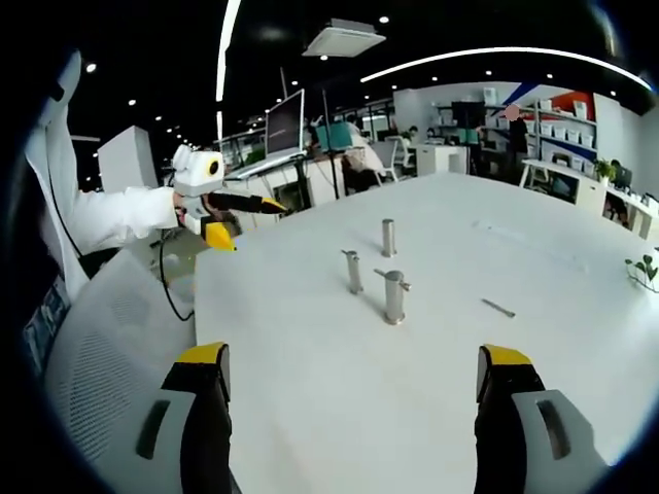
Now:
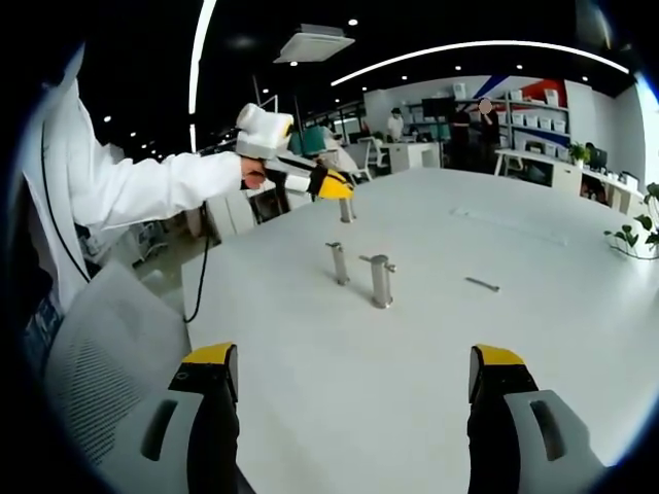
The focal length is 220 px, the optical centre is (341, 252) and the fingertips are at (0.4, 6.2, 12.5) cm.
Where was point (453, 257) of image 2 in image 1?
[471, 276]
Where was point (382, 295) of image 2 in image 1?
[394, 312]
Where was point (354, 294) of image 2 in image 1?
[367, 307]
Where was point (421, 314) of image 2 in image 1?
[432, 335]
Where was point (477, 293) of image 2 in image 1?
[492, 317]
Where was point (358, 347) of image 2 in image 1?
[364, 364]
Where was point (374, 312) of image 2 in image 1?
[385, 328]
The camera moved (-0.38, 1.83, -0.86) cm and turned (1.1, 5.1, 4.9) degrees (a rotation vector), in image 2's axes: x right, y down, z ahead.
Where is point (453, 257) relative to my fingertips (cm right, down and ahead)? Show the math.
Same point in image 1: (471, 276)
Lens distortion: too large to triangulate
Estimated depth ~ 31.9 cm
Right of the camera ~ 17.8 cm
Down from the camera ~ 0.9 cm
Offset = (right, down, depth) - fingertips = (17.8, 0.9, 31.9) - (0.4, 6.2, 12.5) = (17.4, -5.3, 19.4) cm
Is that point where the fingertips would close? no
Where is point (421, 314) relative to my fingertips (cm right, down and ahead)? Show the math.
Same point in image 1: (432, 335)
Lens distortion: too large to triangulate
Estimated depth ~ 23.6 cm
Right of the camera ~ 9.2 cm
Down from the camera ~ 7.2 cm
Offset = (right, down, depth) - fingertips = (9.2, 7.2, 23.6) - (0.4, 6.2, 12.5) = (8.8, 1.0, 11.1) cm
Is that point where the fingertips would close? no
